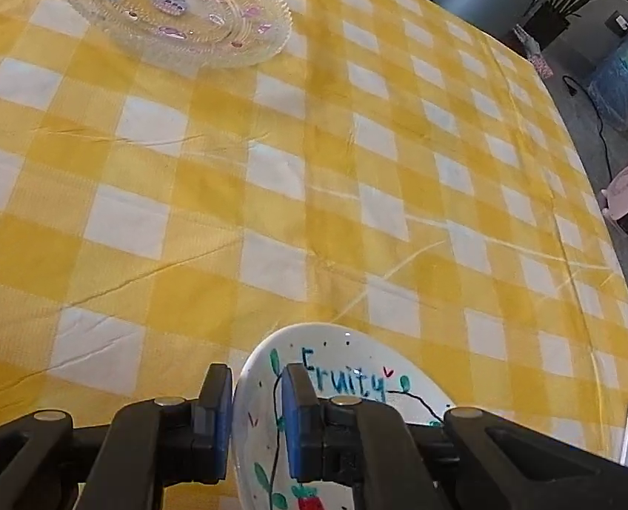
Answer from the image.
How far does the camera sit from the surface at (108, 372) (mm)? Answer: About 177 millimeters
Order the surface at (235, 154) and the surface at (75, 241) by distance to the camera: which is closest? Answer: The surface at (75, 241)
Going by depth from the camera, is the surface at (37, 332) the nearer one relative to the surface at (158, 226)? Answer: Yes
Does the camera see the surface at (36, 116) at a greater distance than the surface at (215, 462)? Answer: Yes
How far is the surface at (75, 241) located from the surface at (158, 226) (mm)? Answer: About 36 millimeters
Kindly provide the distance between the surface at (36, 116) and the surface at (37, 332). (in mm) Answer: About 100 millimeters
